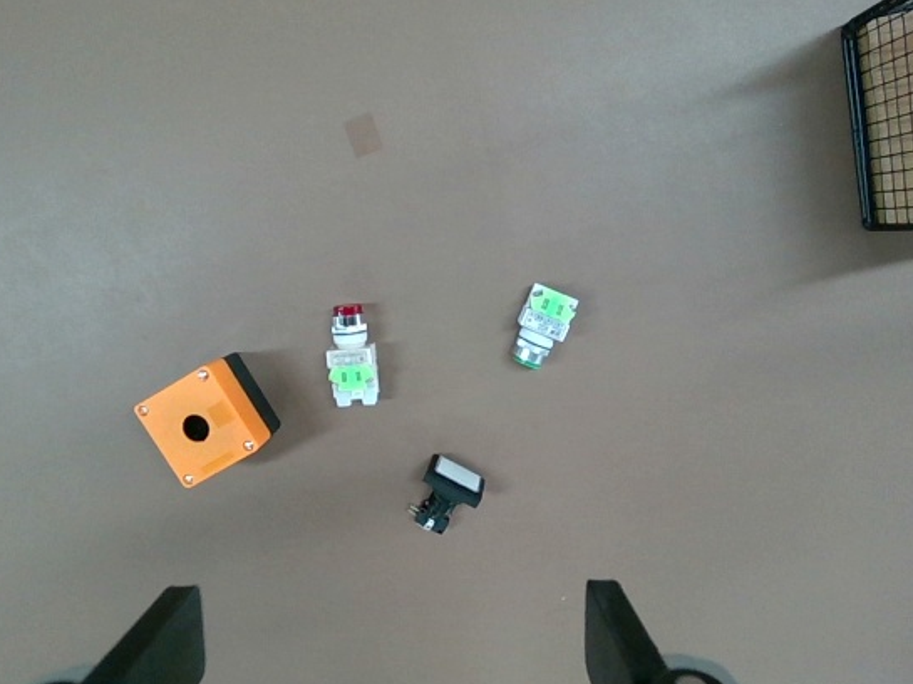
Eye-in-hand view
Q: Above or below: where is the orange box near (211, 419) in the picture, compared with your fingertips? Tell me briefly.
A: The orange box near (211, 419) appears above the fingertips in the picture.
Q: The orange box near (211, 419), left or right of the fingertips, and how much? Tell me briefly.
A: For the orange box near (211, 419): 16.5 centimeters left.
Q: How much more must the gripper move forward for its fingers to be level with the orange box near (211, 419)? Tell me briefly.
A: Close to 33.5 centimeters.
